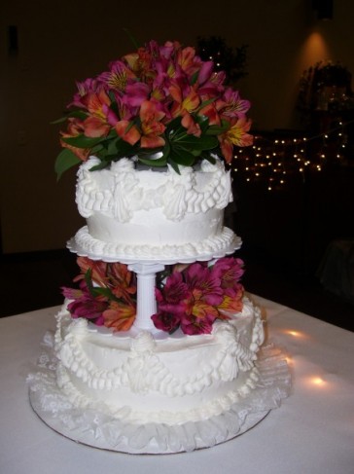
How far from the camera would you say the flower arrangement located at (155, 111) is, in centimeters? ~108.6 cm
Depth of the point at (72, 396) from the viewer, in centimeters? ~123.0 cm
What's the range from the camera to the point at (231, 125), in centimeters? ~117.5 cm
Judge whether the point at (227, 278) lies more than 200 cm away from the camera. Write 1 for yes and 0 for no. 0
